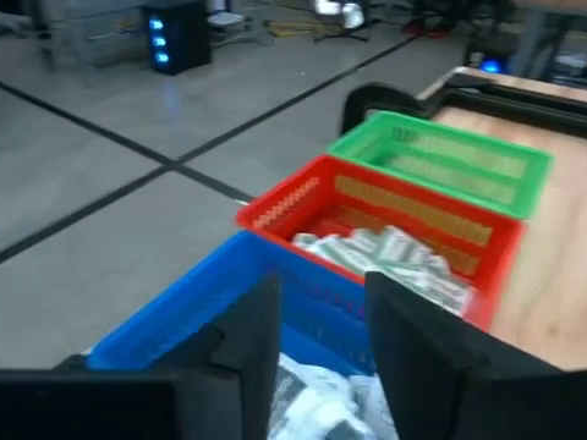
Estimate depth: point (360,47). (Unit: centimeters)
397.6
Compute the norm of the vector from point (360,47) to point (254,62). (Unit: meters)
1.146
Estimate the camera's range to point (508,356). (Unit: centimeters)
6.2
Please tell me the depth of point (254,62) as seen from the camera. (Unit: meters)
3.549
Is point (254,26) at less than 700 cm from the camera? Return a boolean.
True
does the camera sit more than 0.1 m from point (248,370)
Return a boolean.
False
